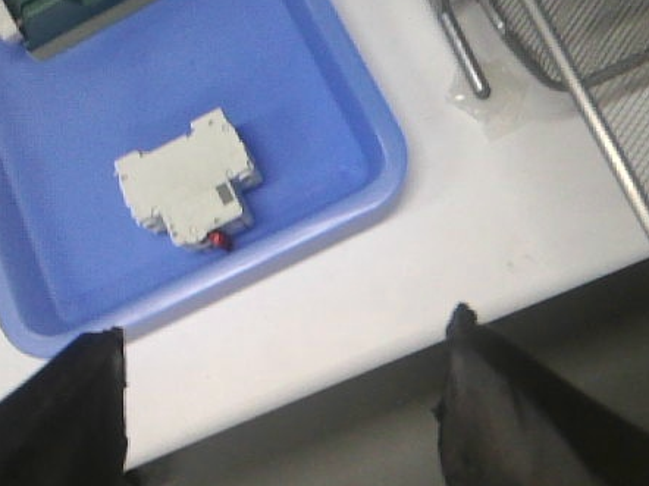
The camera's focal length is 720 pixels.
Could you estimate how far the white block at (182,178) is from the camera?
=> 40.2 cm
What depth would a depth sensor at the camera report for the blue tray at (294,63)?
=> 44.7 cm
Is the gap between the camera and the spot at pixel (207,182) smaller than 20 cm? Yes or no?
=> no
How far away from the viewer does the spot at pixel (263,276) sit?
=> 42.6 cm
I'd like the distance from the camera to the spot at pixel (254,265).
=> 39.9 cm
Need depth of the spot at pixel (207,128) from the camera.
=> 40.6 cm
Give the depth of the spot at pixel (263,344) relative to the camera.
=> 42.0 cm
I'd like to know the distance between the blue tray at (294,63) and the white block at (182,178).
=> 10.7 cm
